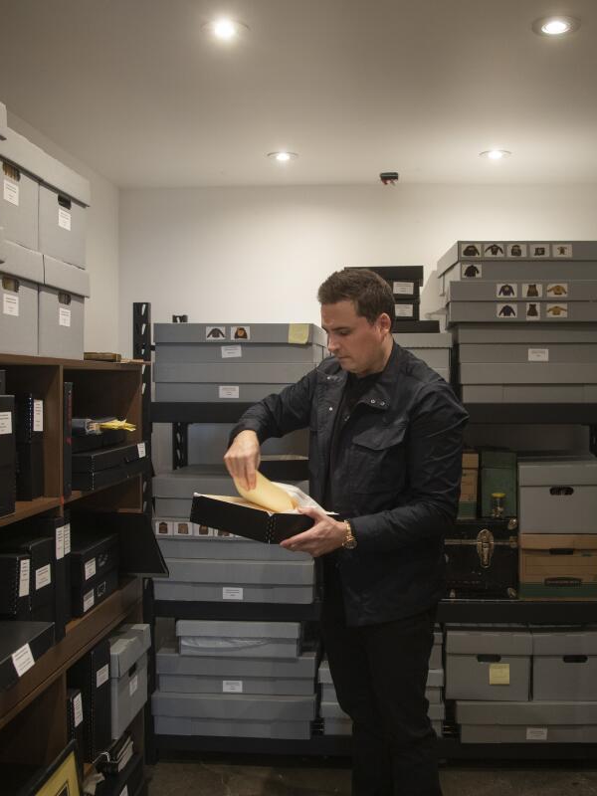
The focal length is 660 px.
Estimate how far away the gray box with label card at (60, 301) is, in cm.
179.7
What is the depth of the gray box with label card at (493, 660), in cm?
254.9
